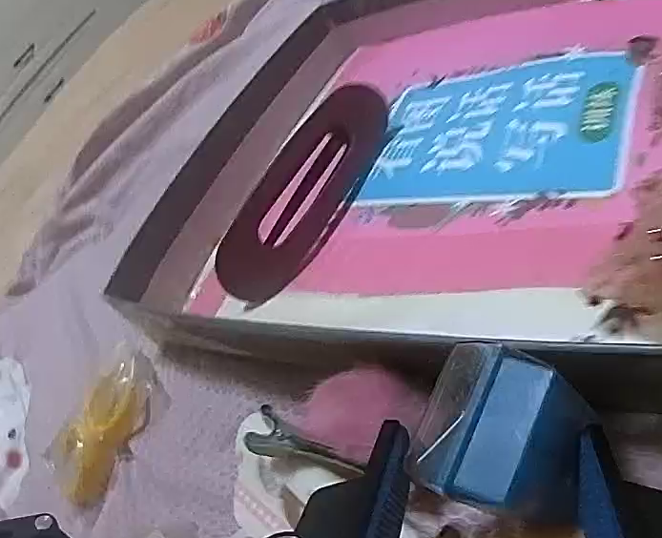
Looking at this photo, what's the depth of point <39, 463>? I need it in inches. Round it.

12 in

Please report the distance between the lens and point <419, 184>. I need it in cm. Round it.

23 cm

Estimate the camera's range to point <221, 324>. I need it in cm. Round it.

19 cm

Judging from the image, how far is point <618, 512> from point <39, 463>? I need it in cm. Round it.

32 cm

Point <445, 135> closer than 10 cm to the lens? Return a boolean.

false

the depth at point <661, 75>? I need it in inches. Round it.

6 in

